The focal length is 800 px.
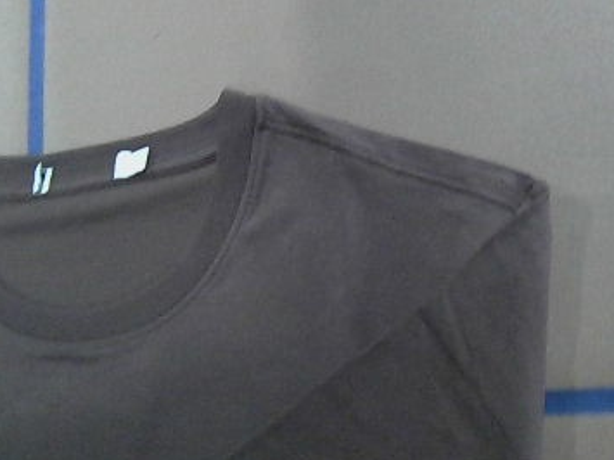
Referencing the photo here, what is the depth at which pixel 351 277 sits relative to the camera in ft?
1.132

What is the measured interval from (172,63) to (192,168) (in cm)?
5.6

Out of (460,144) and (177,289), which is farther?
(177,289)

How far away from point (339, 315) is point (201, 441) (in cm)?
8.7

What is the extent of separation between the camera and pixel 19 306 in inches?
16.31

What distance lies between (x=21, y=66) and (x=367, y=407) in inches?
10.38

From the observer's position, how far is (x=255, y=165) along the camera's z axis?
1.230 feet

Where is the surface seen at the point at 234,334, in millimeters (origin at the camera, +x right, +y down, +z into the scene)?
(-33, 48, 364)

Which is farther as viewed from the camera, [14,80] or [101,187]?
[14,80]

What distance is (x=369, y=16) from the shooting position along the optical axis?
0.366 metres

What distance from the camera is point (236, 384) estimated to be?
0.359 m

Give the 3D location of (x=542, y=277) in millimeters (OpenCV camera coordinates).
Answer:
(94, 19, 316)

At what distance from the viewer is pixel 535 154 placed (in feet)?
1.070

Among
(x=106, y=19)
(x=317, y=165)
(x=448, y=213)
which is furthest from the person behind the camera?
(x=106, y=19)

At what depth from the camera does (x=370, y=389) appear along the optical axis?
0.333 metres

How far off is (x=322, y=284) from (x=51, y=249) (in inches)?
5.92

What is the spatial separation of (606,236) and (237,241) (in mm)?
162

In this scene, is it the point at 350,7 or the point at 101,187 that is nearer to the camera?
the point at 350,7

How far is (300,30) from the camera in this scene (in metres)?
0.379

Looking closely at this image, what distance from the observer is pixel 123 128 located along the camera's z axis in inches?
16.11

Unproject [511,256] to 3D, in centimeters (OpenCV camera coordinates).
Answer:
(8.3, 1.1, 32.1)

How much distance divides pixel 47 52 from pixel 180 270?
14.7 cm

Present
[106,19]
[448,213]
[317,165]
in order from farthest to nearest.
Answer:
[106,19]
[317,165]
[448,213]
